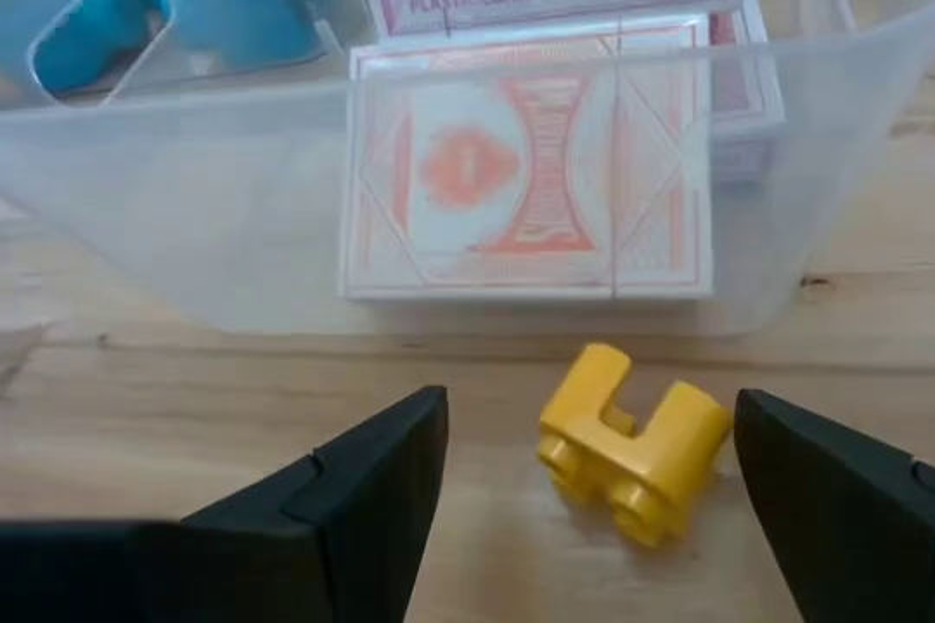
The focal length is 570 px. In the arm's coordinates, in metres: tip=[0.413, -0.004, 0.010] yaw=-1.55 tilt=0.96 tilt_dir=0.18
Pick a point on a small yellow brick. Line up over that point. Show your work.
Small yellow brick: pixel (631, 440)
Spot straight below the gripper: (594, 409)
Error right in the picture ≈ 0.007 m
Error up in the picture ≈ -0.009 m
Picture right, in the arm's axes = (cos(yaw), sin(yaw)) = (cos(-1.55), sin(-1.55)) = (0.021, -1.000)
Picture up, in the arm's axes = (-sin(yaw), cos(yaw)) = (1.000, 0.021)
Move = error right × picture right + error up × picture up = 0.007 × (0.021, -1.000) + (-0.009) × (1.000, 0.021) = (-0.009, -0.007) m
New position = tip + move = (0.413, -0.004) + (-0.009, -0.007) = (0.404, -0.011) m
Length of the move = √((-0.009)² + (-0.007)²) = 0.011 m
Lined up to begin with (within 0.02 m)? 0.011 < 0.02, so yes
